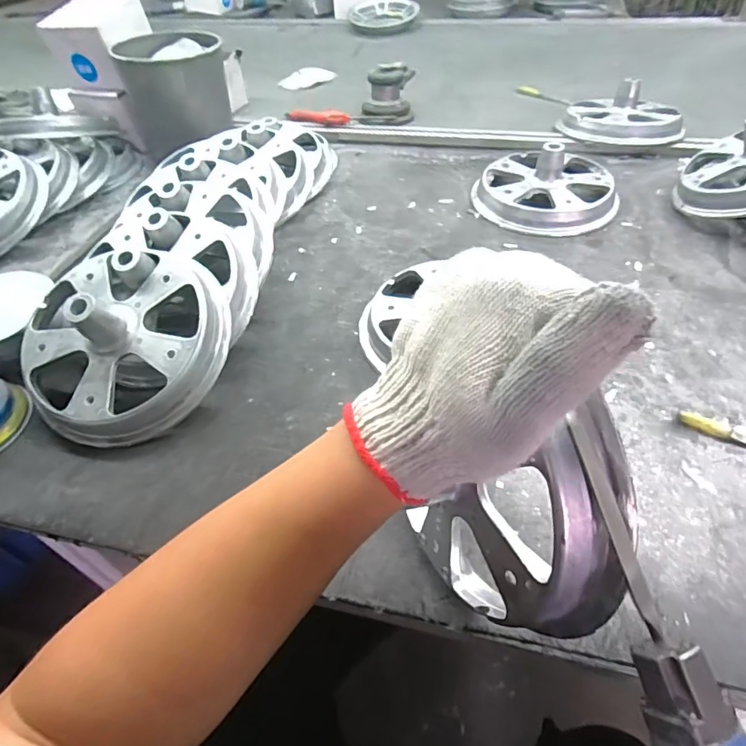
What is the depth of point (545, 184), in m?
0.68
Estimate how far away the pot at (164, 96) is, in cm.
85.9
